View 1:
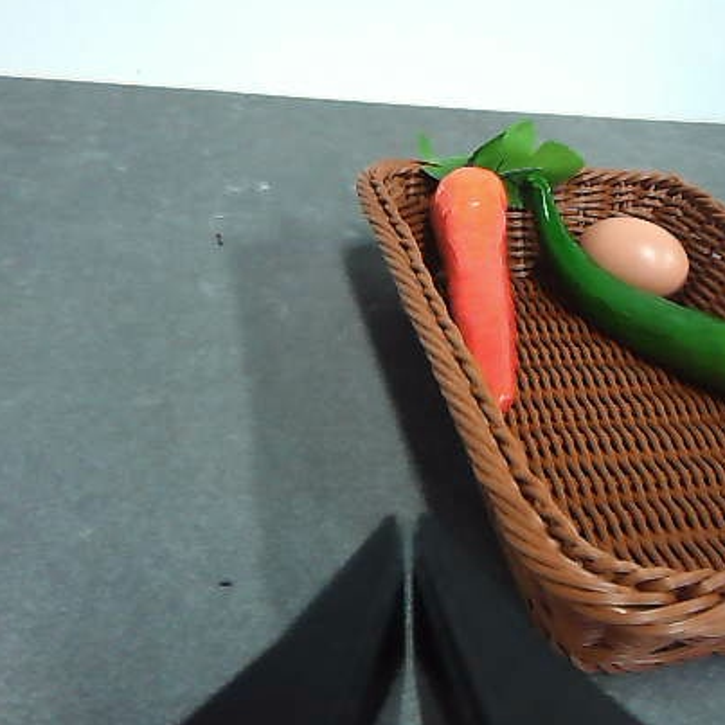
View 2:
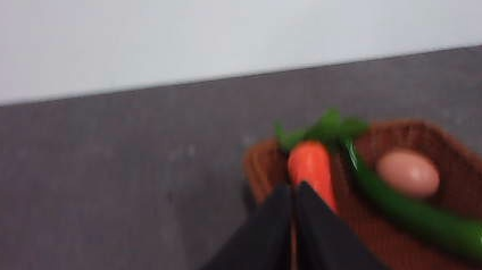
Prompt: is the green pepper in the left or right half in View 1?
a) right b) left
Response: a

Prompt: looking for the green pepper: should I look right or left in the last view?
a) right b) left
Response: a

